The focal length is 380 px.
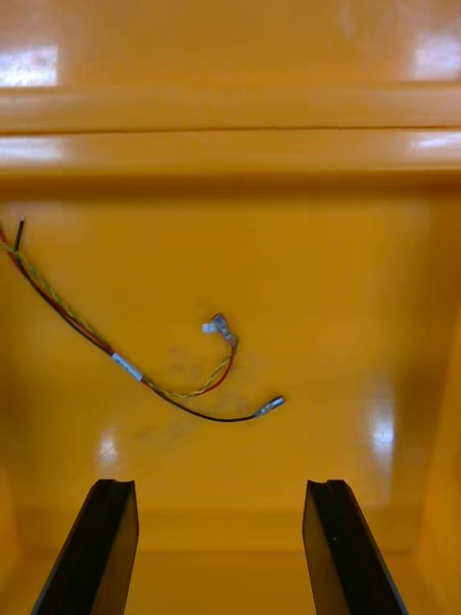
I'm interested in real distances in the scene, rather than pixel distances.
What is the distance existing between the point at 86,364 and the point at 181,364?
60mm

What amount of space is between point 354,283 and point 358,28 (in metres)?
0.129

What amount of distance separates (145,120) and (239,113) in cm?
3.5

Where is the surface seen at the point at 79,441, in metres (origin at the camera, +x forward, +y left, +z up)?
(0.257, 0.098, -0.092)

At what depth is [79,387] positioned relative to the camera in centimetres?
24.5

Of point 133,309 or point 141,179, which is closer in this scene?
point 141,179

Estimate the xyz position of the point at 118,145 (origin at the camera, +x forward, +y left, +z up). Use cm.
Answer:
(14.1, 3.9, 6.0)

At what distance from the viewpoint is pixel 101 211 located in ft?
0.693

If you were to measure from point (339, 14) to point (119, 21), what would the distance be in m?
0.107

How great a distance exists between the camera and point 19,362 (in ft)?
0.787

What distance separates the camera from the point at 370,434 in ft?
0.829

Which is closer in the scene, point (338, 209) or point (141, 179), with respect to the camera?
point (141, 179)

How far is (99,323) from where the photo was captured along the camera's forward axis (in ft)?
0.758

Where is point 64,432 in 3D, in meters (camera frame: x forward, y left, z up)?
(0.255, 0.107, -0.085)

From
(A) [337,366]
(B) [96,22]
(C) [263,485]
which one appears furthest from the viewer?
(C) [263,485]

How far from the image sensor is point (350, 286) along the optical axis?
223 millimetres

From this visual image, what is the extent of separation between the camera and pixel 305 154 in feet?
0.463

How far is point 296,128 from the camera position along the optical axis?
5.50 inches

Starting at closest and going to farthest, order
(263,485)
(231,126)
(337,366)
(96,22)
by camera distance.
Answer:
(231,126), (96,22), (337,366), (263,485)

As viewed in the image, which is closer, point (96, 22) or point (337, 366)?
point (96, 22)

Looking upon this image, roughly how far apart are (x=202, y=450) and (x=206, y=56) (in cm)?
23.4

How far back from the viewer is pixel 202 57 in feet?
0.613

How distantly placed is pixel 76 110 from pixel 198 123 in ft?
0.148
